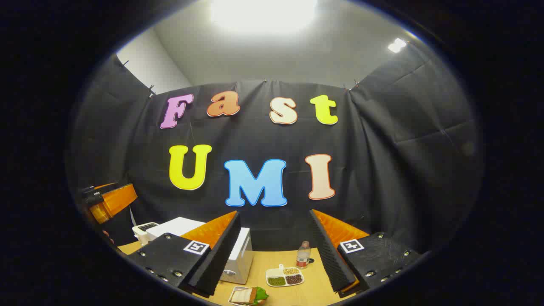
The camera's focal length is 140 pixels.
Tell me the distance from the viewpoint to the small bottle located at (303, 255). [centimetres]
The small bottle located at (303, 255) sits about 41.7 centimetres away.

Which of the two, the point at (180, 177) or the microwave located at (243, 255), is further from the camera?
The point at (180, 177) is deeper.

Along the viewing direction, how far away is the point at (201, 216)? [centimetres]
That's 64.2 centimetres.

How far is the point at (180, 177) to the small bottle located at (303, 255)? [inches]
31.1 inches or so.

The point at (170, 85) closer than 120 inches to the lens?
yes

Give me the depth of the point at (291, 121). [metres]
The point at (291, 121) sits about 0.838 metres away.

